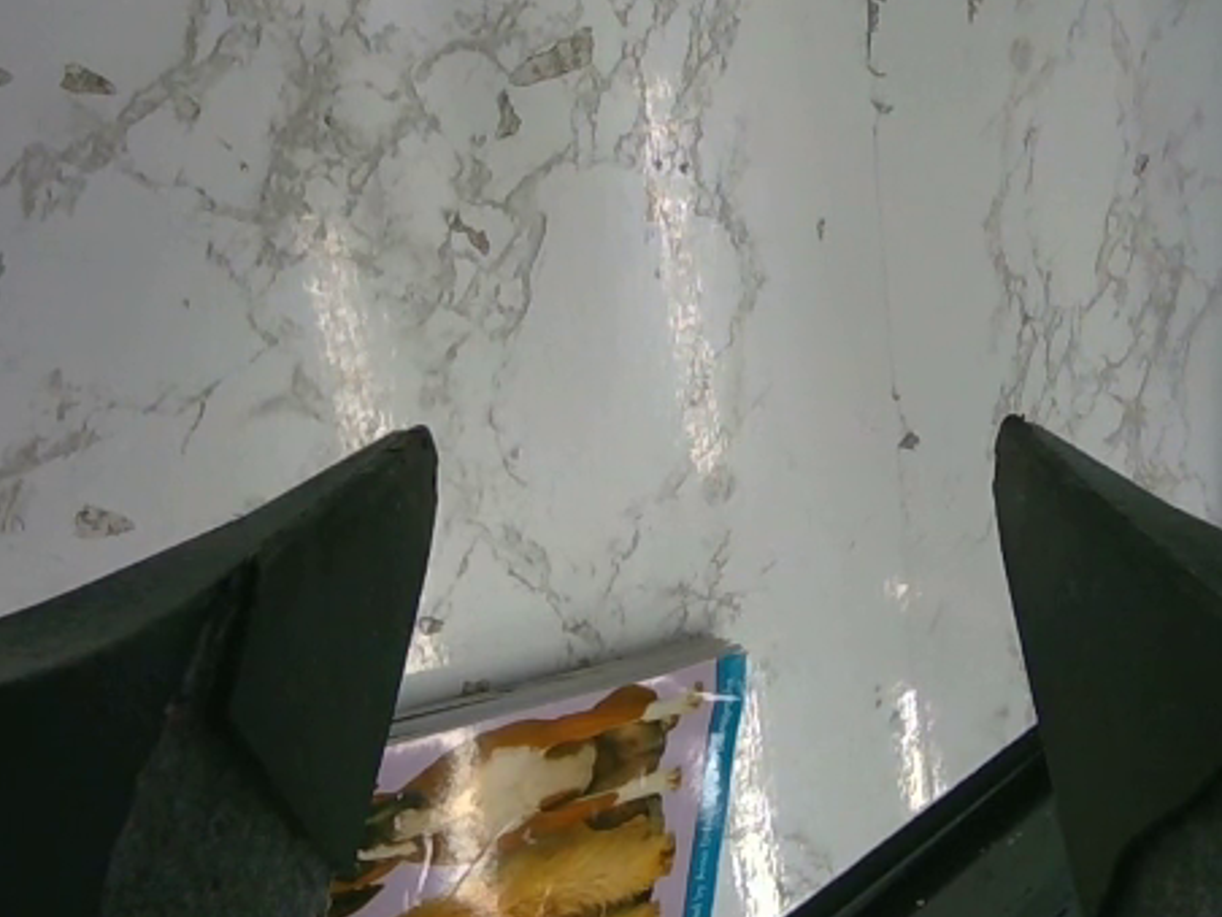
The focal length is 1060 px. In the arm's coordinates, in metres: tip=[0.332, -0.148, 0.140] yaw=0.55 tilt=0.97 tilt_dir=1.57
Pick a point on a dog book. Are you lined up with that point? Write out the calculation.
Dog book: pixel (550, 812)
Where the gripper would land if it went straight down: (386, 352)
Gap right in the image ≈ 0.038 m
Gap up in the image ≈ -0.128 m
Image right, in the arm's axes = (cos(yaw), sin(yaw)) = (cos(0.55), sin(0.55)) = (0.853, 0.523)
Image up, in the arm's axes = (-sin(yaw), cos(yaw)) = (-0.523, 0.853)
Move = gap right × image right + gap up × image up = 0.038 × (0.853, 0.523) + (-0.128) × (-0.523, 0.853) = (0.099, -0.089) m
Target = tip + move = (0.332, -0.148) + (0.099, -0.089) = (0.431, -0.237) m
Distance to move = √(0.099² + (-0.089)²) = 0.133 m
Lined up (within 0.02 m)? 0.133 ≥ 0.02, so no
